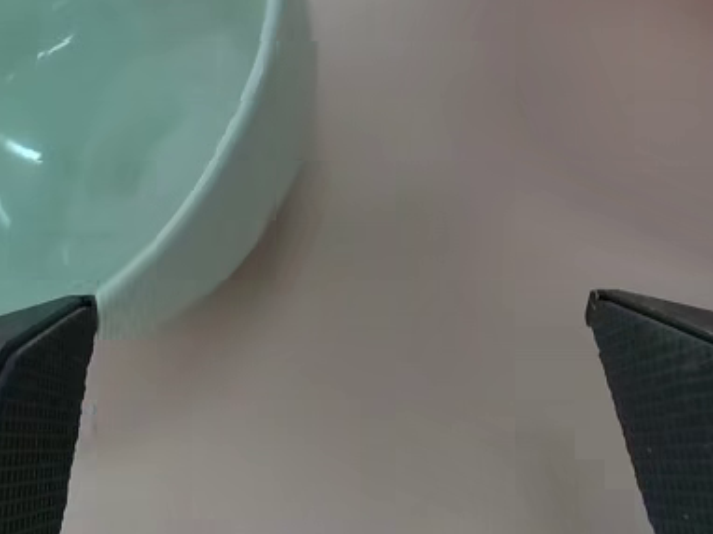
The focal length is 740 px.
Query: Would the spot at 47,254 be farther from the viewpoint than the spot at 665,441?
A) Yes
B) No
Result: A
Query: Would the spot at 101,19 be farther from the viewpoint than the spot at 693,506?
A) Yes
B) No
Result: A
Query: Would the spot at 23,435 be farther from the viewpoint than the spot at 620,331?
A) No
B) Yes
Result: A
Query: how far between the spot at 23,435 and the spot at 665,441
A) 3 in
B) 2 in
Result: A
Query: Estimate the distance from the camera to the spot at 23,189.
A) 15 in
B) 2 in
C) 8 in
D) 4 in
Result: C
